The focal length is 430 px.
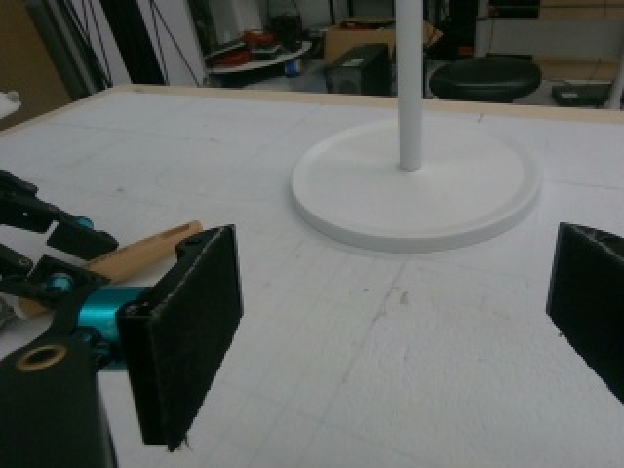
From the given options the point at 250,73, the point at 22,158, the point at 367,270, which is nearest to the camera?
the point at 367,270

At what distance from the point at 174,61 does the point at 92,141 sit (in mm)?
2062

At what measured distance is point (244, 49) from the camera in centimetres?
301.3

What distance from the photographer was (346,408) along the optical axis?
0.201m

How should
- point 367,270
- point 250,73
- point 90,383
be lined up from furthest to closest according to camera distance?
point 250,73, point 367,270, point 90,383

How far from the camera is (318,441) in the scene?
0.190 metres

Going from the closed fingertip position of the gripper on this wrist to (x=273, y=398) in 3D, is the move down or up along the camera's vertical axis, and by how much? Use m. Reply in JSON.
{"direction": "down", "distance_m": 0.075}

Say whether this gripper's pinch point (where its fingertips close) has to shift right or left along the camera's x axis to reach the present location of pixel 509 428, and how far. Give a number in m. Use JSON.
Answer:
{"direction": "right", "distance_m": 0.068}

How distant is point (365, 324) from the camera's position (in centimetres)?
24.1

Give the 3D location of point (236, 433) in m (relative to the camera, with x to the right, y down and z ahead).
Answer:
(-0.034, 0.093, 0.201)

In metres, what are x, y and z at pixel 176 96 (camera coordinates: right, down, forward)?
(-0.202, -0.208, 0.659)

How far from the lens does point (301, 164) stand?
38.7 cm

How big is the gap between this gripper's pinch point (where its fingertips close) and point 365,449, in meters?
0.114

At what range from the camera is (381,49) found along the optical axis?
6.168ft

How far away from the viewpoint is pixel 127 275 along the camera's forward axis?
11.77 inches

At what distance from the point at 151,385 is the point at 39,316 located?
27.0 centimetres

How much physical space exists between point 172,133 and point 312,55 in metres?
3.067

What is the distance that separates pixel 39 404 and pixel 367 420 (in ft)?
0.548

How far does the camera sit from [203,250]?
8.6 centimetres

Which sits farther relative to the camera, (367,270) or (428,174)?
(428,174)

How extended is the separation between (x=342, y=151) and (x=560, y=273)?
1.047 feet

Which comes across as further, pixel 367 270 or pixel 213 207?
pixel 213 207

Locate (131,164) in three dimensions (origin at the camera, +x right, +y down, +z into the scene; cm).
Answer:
(-19.2, -7.5, 47.4)

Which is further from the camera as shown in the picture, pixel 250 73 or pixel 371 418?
pixel 250 73

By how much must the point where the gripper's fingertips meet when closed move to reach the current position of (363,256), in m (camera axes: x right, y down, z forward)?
(0.017, 0.009, 0.178)

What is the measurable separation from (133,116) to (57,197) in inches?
8.67

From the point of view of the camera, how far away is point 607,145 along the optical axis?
14.16 inches
